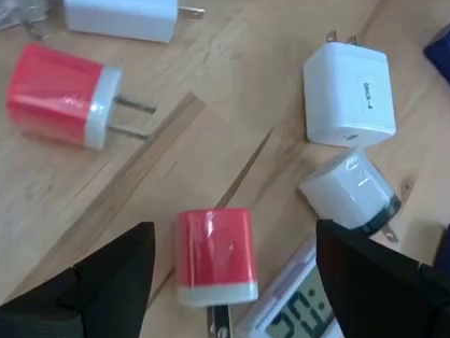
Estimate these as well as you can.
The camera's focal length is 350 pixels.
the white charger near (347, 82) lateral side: right
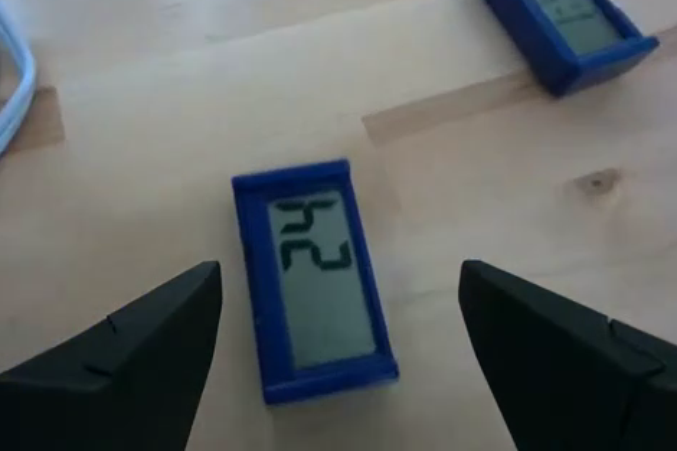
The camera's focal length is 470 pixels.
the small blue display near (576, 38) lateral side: right
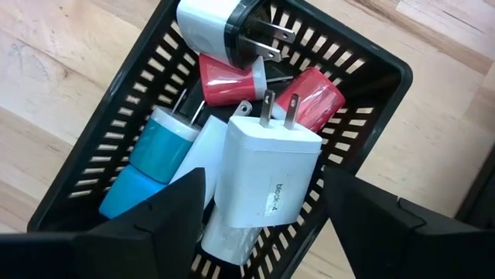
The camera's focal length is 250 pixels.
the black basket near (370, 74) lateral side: right
